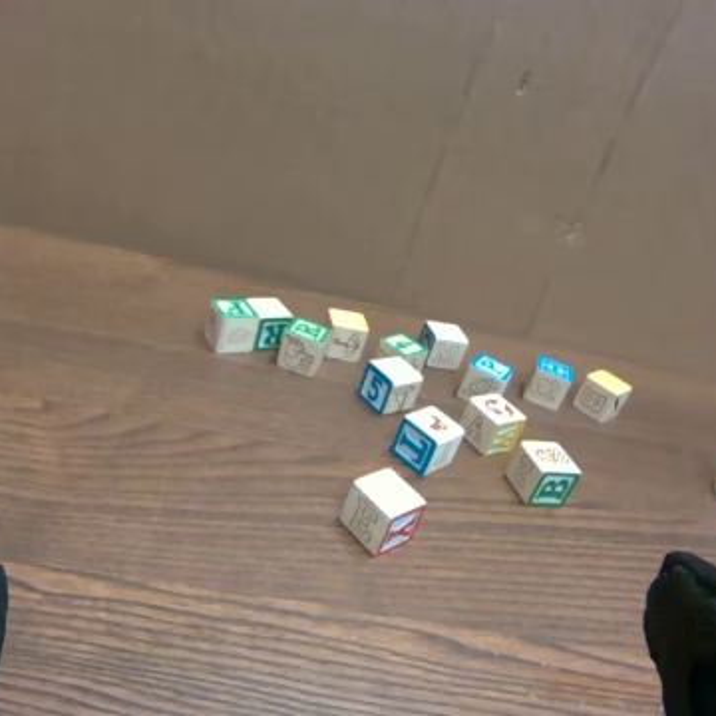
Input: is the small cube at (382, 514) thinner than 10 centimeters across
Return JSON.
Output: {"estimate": true}
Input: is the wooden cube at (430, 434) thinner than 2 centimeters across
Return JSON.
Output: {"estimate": false}
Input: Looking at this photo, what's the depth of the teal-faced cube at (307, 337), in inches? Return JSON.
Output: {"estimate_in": 18.8}
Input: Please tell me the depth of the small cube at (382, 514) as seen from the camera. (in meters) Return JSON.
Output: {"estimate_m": 0.335}
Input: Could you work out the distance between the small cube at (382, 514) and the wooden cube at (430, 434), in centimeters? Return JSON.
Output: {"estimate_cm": 8.9}
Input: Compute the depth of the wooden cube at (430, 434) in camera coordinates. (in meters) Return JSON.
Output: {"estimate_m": 0.408}
